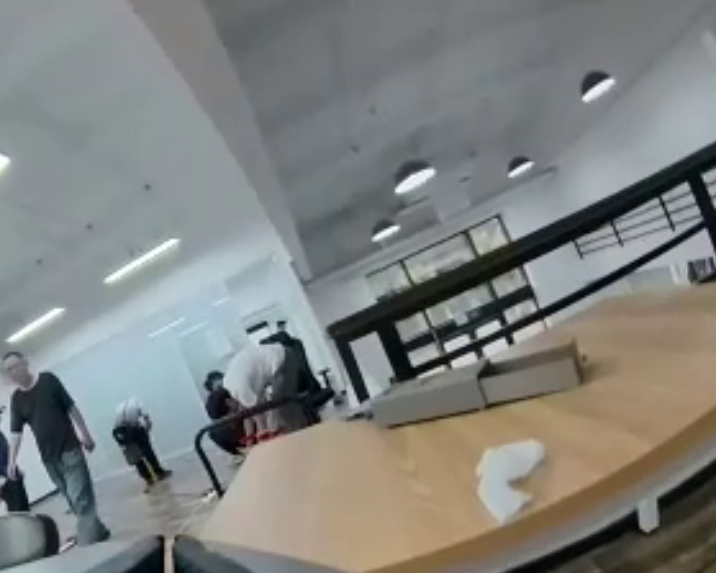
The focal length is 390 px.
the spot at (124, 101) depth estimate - 2933 millimetres
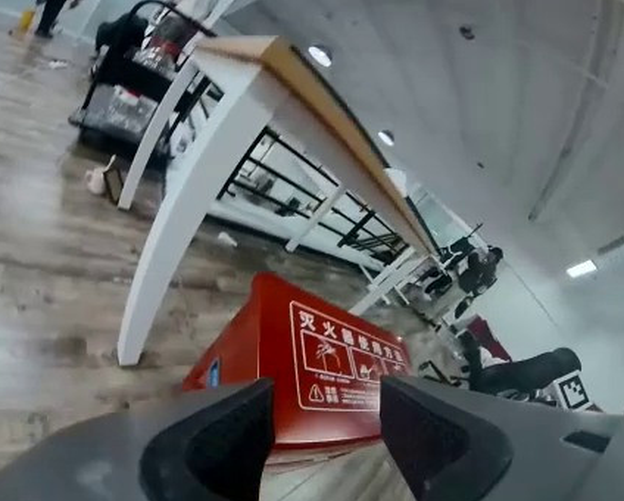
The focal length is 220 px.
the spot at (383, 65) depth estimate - 4414 millimetres
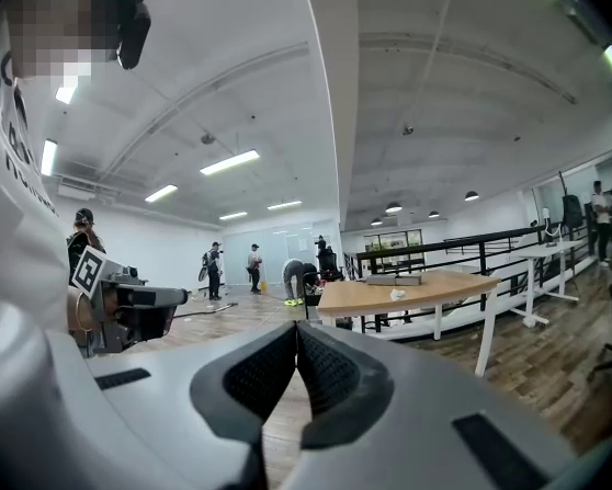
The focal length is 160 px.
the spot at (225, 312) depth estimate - 3077 millimetres
